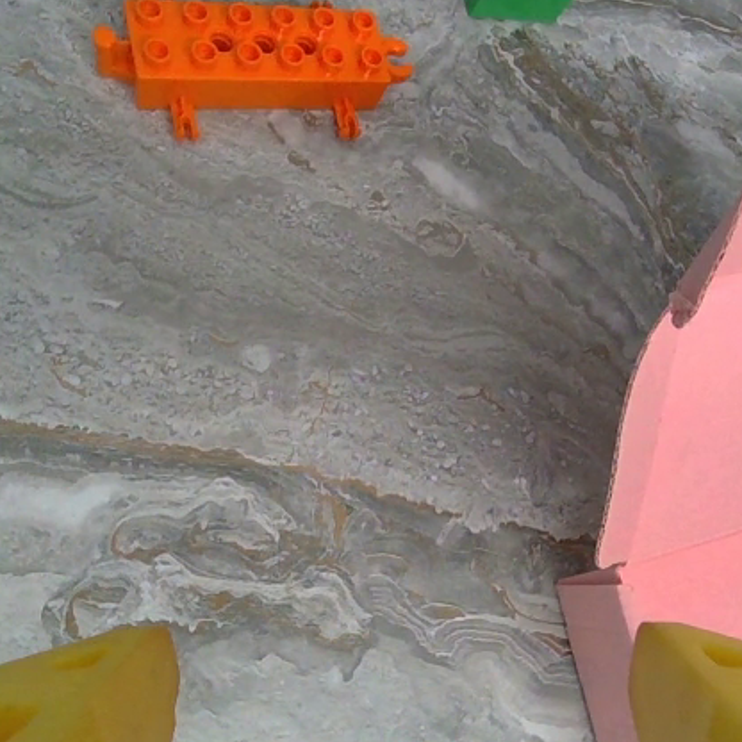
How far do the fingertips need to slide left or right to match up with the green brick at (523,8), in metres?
0.056 right
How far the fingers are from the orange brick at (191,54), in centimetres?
23.0
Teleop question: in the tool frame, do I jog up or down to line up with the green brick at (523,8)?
up
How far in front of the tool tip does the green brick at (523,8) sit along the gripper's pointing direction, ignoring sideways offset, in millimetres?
301
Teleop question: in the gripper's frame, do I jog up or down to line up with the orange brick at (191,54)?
up
